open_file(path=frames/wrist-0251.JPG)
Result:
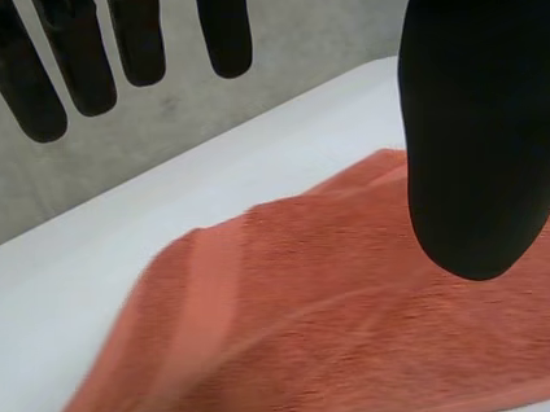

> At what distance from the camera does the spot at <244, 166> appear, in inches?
~22.0 inches.
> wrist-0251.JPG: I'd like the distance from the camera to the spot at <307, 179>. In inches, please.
~17.9 inches.
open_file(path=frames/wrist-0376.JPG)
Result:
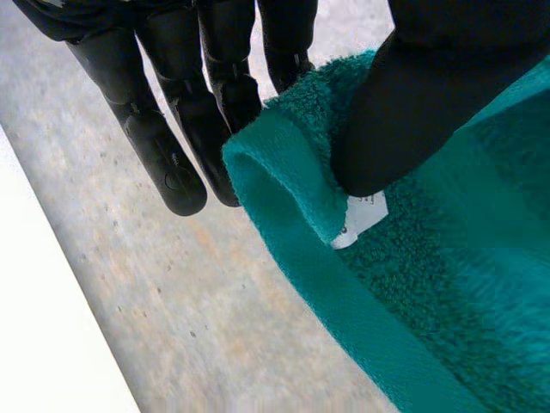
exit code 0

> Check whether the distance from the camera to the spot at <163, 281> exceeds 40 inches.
Nope.
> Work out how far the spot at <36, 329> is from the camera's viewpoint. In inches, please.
~17.7 inches.
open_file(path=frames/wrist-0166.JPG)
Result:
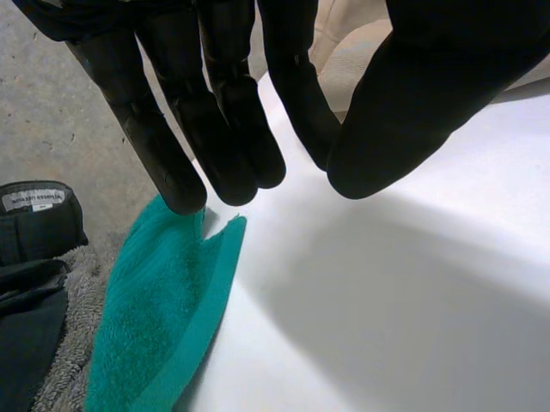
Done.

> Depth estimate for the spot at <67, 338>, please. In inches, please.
~8.1 inches.
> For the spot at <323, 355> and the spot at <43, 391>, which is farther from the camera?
The spot at <43, 391>.
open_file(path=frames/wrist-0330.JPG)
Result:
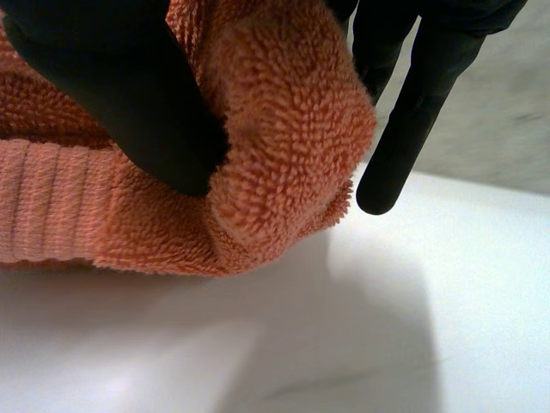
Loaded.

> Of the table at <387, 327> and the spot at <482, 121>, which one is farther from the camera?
The spot at <482, 121>.
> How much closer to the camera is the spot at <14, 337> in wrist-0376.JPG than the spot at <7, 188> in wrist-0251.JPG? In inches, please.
6.5 inches.
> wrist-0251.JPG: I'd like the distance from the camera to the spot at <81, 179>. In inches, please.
~25.3 inches.
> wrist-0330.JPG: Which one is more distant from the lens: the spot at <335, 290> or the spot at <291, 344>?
The spot at <335, 290>.
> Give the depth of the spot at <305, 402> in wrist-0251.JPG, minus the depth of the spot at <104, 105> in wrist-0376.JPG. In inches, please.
-18.8 inches.
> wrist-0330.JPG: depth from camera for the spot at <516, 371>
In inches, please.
~5.5 inches.
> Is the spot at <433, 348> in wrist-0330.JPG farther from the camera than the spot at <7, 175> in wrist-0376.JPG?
Nope.
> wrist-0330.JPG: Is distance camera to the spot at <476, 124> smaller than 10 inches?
Nope.
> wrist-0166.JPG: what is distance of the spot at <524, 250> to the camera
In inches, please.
~4.8 inches.
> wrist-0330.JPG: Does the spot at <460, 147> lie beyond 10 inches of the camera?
Yep.
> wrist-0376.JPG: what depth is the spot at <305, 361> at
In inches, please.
~19.9 inches.
